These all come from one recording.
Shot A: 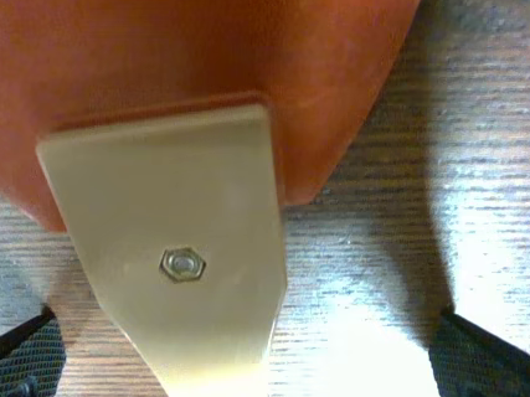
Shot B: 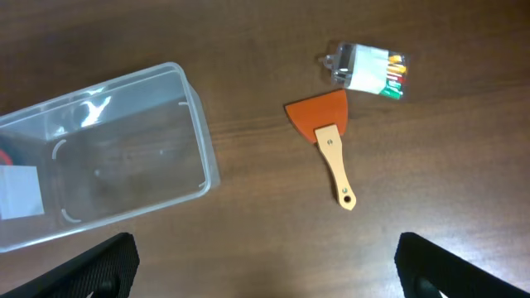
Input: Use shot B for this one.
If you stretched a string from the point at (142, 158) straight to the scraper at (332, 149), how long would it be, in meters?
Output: 0.314 m.
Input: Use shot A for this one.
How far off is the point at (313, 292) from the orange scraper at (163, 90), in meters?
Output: 0.056 m.
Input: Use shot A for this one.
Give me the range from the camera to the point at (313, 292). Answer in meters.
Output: 0.092 m.
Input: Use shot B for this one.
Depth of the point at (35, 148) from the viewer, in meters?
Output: 0.475 m.
